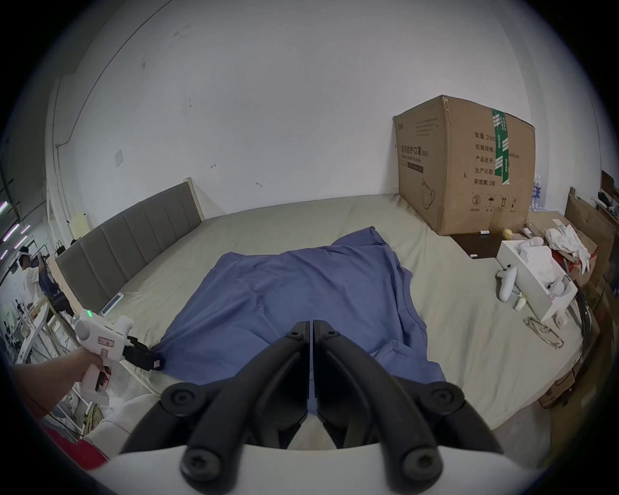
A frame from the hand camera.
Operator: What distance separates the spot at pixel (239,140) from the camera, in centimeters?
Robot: I'd say 104.9 cm.
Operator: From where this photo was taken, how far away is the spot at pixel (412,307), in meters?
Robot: 0.336 m, roughly.
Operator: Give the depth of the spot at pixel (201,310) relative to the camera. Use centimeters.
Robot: That's 43.0 cm.
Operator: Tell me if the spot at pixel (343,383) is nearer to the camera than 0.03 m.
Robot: no
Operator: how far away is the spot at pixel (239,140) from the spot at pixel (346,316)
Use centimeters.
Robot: Best guess: 124.0 cm.
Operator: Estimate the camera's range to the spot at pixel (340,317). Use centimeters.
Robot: The depth is 35.9 cm.
